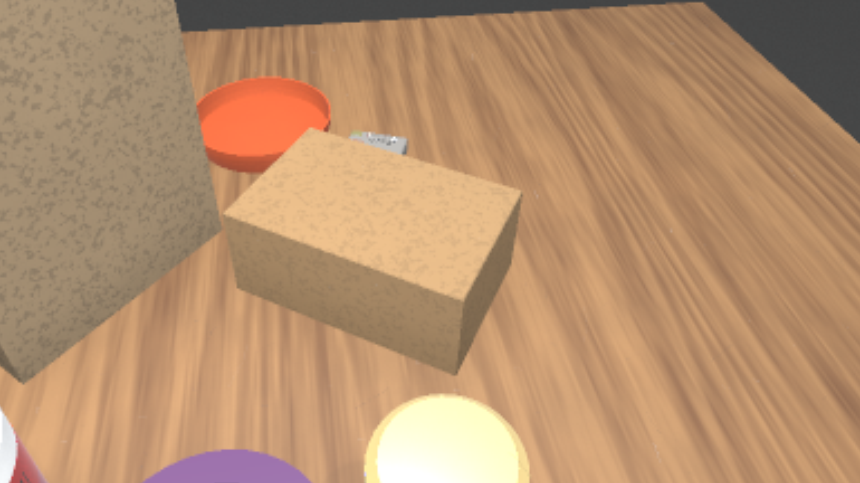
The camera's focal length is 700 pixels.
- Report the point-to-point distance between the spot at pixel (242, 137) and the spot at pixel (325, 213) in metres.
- ~0.19 m.
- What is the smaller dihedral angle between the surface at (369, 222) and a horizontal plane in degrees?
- ~0°.
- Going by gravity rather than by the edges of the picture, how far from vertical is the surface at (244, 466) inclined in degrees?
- ~90°.
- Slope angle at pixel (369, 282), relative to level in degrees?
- ~90°.
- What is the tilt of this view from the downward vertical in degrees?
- ~46°.
